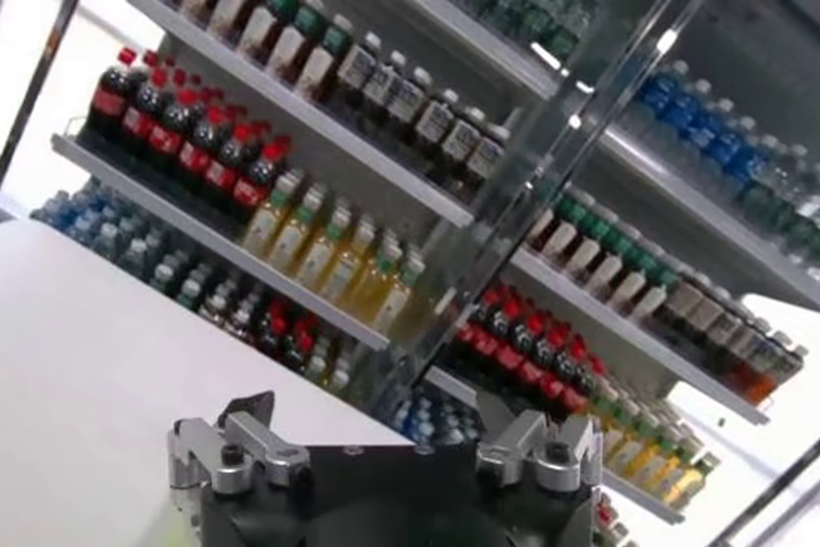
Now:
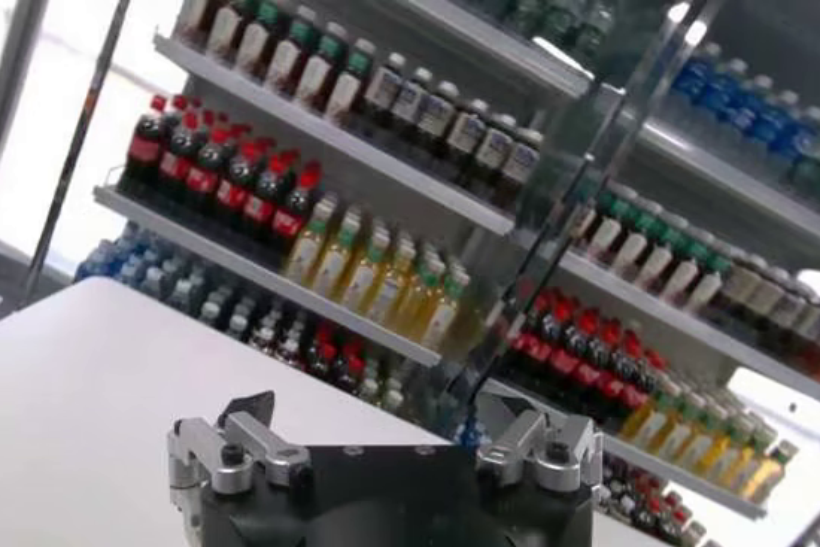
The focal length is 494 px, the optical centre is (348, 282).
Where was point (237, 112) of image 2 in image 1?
[210, 76]
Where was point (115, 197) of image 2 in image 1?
[74, 148]
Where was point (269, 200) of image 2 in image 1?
[231, 168]
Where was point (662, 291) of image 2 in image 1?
[610, 298]
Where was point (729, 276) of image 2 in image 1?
[674, 290]
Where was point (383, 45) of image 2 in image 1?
[360, 23]
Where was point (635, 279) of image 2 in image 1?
[586, 284]
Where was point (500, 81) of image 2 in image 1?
[473, 73]
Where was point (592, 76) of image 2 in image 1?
[564, 80]
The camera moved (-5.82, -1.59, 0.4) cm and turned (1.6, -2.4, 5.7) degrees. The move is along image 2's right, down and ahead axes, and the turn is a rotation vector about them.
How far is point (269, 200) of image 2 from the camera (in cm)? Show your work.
In image 1: (231, 168)
Lens distortion: small
With the camera's turn undone = (231, 168) rotated by (-1.6, 2.4, -5.7) degrees = (243, 194)
Shift in x = 243 - 269 = -26 px
Pixels from centre = 243 - 348 = -105 px
Depth = (focal length * move right - pixels from centre * move ahead) / shift = (494 * (-5.82) - (-105) * 0.4) / (-26) = (-2875.08 - (-42)) / (-26) = -2833.08 / (-26) = 109.0 cm
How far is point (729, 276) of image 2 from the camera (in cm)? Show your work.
In image 1: (674, 290)
Lens distortion: small
With the camera's turn undone = (674, 290) rotated by (-1.6, 2.4, -5.7) degrees = (704, 270)
Shift in x = 704 - 729 = -25 px
Pixels from centre = 704 - 348 = 356 px
Depth = (focal length * move right - pixels from centre * move ahead) / shift = (494 * (-5.82) - 356 * 0.4) / (-25) = (-2875.08 - 142.4) / (-25) = -3017.48 / (-25) = 120.7 cm
